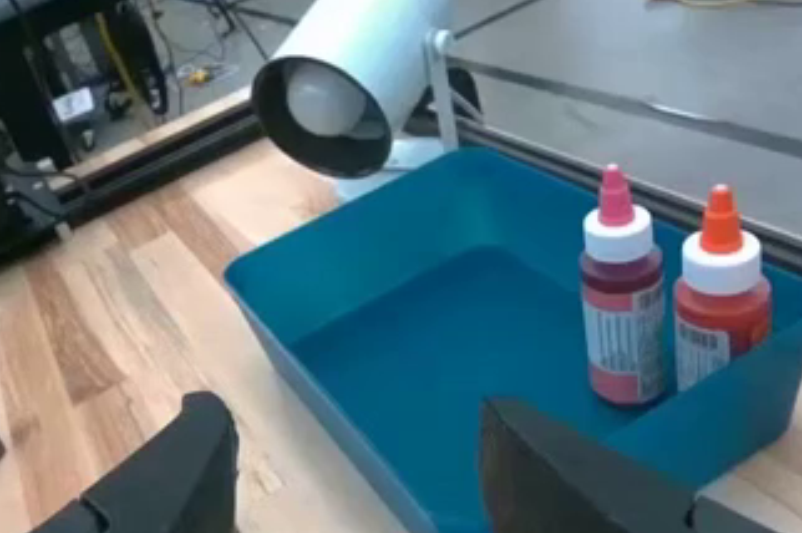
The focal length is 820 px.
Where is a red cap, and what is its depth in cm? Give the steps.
Pixel: (718, 227)
Edges: (722, 185), (722, 252)
Apparent size = 252 - 185 = 67 px
Real size ≈ 2.6 cm
Depth = focal length × real size / apparent size = 820 × 2.6 / 67 = 31.8 cm
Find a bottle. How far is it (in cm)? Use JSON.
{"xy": [618, 267], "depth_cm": 35.1}
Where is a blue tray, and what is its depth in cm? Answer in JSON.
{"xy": [409, 297], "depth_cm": 52.6}
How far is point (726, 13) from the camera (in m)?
3.10
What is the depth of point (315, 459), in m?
0.43
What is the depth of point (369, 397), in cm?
45.7
